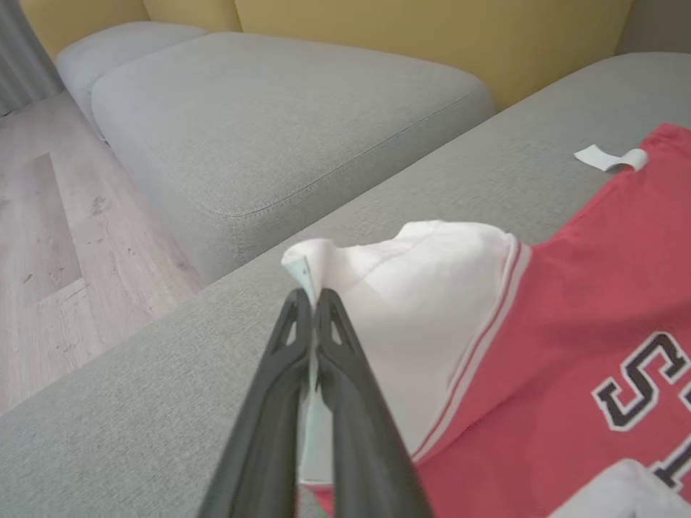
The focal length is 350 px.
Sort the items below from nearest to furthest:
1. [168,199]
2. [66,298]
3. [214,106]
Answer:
1. [168,199]
2. [214,106]
3. [66,298]

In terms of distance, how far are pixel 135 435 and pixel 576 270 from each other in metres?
0.300

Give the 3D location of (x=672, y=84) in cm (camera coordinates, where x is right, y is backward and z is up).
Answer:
(39.1, -44.1, 20.9)

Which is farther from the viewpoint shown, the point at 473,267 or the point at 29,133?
the point at 29,133

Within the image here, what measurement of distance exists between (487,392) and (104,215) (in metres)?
1.300

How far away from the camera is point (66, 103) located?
219.5 centimetres

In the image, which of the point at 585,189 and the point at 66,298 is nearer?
the point at 585,189

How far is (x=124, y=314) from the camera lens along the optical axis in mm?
784

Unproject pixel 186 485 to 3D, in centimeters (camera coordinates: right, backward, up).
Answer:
(-8.8, -17.9, -12.6)

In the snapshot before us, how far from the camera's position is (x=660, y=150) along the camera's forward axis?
1.056 feet

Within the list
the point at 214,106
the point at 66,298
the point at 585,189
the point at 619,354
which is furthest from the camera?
the point at 66,298

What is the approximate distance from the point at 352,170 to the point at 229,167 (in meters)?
0.171

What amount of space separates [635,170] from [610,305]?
0.160m

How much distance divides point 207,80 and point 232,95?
147 millimetres

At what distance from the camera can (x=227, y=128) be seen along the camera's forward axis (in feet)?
1.843

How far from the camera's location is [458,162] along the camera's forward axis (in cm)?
38.8

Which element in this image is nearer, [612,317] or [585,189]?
[612,317]

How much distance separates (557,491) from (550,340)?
7.6 centimetres

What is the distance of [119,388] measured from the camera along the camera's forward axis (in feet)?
0.783

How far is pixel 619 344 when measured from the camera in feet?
0.662

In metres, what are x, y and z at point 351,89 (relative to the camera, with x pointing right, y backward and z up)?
(0.009, -0.600, 0.284)

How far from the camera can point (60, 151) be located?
62.92 inches

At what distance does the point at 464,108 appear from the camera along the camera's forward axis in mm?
591
